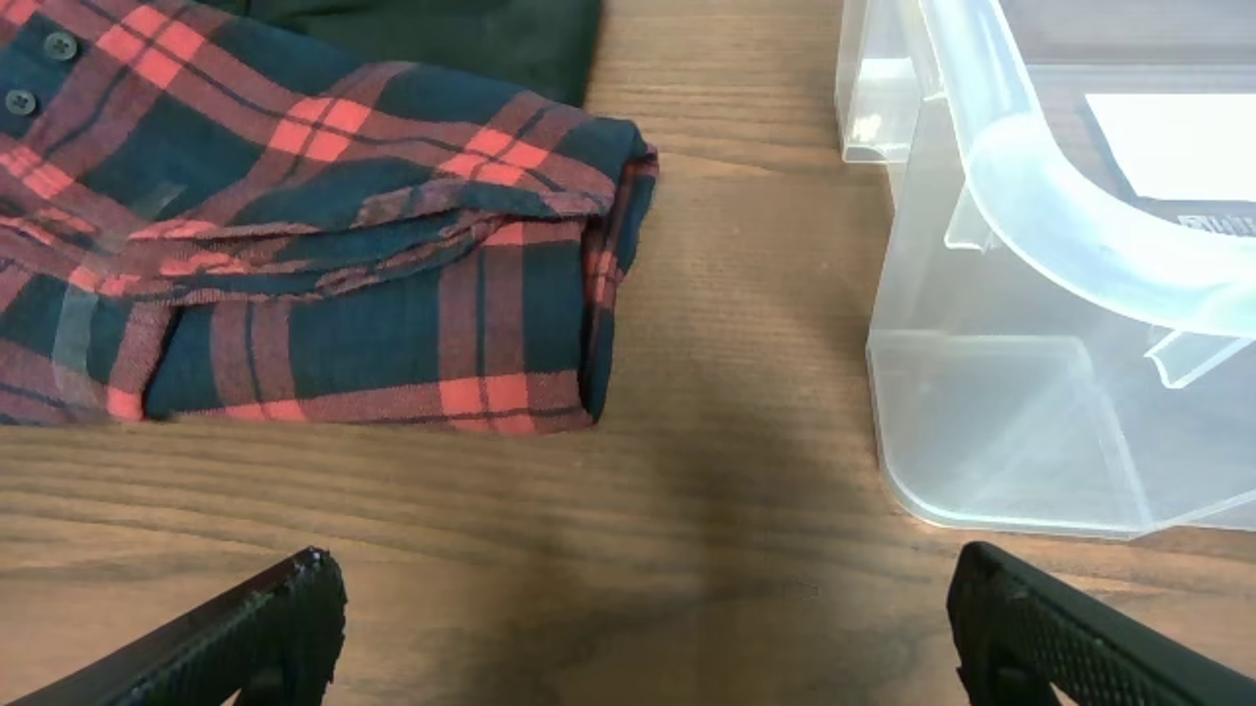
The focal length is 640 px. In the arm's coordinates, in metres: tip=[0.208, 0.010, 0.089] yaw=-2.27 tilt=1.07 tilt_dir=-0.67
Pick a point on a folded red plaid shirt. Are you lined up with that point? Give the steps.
Folded red plaid shirt: pixel (295, 255)
Where the gripper would land if lowered straight down: (646, 682)
Offset right in the image ≈ -0.118 m
Offset up in the image ≈ 0.123 m
Image right, in the arm's axes = (cos(yaw), sin(yaw)) = (cos(-2.27), sin(-2.27)) = (-0.644, -0.765)
Image up, in the arm's axes = (-sin(yaw), cos(yaw)) = (0.765, -0.644)
Move = offset right × image right + offset up × image up = -0.118 × (-0.644, -0.765) + 0.123 × (0.765, -0.644) = (0.170, 0.011) m
Target = tip + move = (0.208, 0.010) + (0.170, 0.011) = (0.378, 0.021) m
Distance to move = √(0.170² + 0.011²) = 0.170 m
Lined up (within 0.02 m)? 0.170 ≥ 0.02, so no
